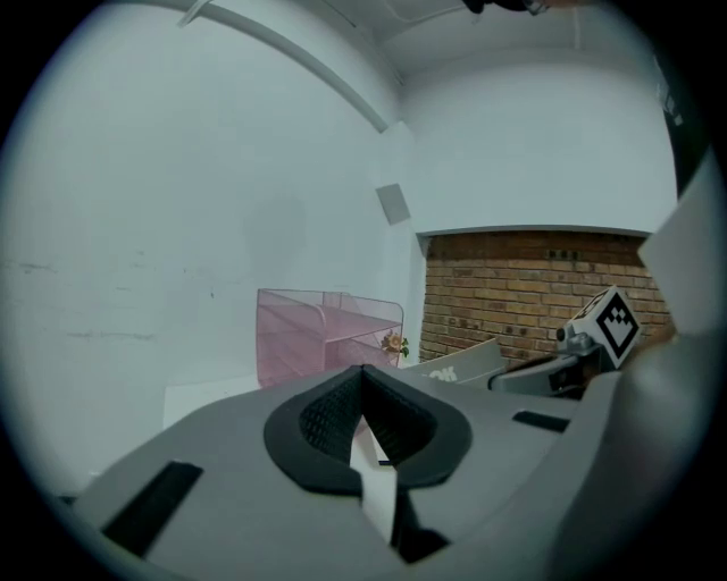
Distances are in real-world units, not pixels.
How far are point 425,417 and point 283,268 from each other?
0.562m

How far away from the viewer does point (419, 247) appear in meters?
0.990

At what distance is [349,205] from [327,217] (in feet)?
0.482

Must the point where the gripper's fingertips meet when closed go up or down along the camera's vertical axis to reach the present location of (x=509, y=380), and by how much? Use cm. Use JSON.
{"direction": "down", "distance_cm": 4.7}

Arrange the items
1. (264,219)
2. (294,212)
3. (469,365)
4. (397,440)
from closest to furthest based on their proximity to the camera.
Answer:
(397,440), (469,365), (264,219), (294,212)

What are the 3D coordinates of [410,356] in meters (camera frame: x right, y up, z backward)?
(0.296, -0.419, -0.975)

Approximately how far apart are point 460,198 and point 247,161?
942 mm

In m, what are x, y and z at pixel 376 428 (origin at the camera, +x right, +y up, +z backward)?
(0.009, -0.086, -0.087)

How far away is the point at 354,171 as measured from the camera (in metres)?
0.747

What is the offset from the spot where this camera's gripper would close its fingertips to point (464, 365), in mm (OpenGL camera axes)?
(115, -41, -68)

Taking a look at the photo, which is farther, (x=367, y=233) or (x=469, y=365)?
(x=367, y=233)

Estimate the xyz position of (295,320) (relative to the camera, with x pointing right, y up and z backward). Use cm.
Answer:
(-11.0, -5.5, -27.3)

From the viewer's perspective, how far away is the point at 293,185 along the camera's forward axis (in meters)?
0.528

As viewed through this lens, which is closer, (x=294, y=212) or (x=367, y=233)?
(x=294, y=212)

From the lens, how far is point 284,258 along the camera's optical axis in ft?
1.740

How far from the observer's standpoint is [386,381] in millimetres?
85

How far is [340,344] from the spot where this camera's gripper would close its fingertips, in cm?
43.8

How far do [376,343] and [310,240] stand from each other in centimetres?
42.6

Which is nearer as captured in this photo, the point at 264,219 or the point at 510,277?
the point at 264,219

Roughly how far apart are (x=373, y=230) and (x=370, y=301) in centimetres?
53.4

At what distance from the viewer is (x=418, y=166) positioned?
0.899 m

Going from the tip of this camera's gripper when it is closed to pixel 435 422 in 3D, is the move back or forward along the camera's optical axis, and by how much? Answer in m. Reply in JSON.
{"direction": "back", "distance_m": 0.058}

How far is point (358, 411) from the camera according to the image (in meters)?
0.095

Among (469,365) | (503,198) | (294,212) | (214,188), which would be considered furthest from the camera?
(503,198)

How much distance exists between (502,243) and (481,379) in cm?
92.8

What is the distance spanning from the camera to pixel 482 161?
26.34 inches

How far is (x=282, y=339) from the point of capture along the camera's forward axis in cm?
31.1
